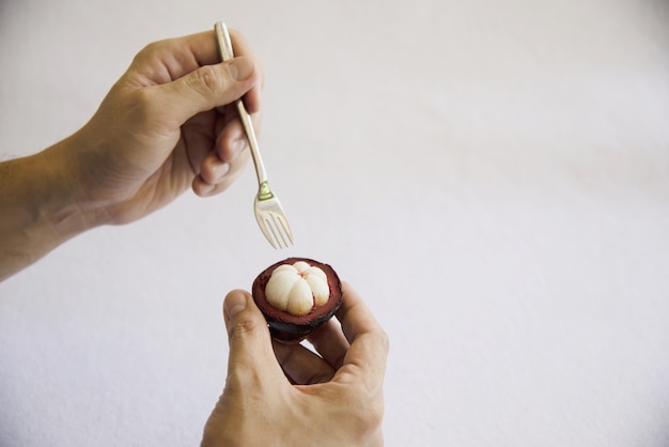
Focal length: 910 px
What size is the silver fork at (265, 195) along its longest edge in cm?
15.6
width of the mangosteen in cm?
5.0
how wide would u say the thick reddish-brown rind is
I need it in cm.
4.9
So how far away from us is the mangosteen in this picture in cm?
55.1
